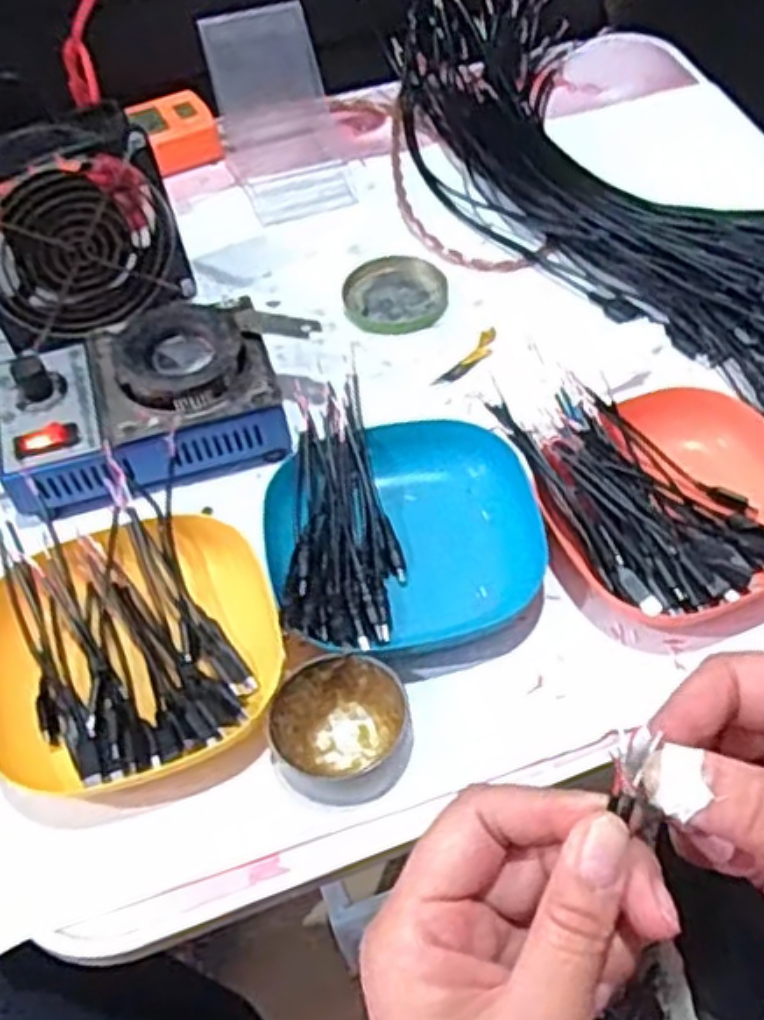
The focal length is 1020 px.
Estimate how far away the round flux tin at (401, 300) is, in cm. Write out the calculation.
Edges: (341, 295), (448, 295)
True size ~ 7.0 cm
Size in pixels = 448 - 341 = 107 px
Depth = focal length * true size / size in pixels = 1020 * 7.0 / 107 = 66.7 cm
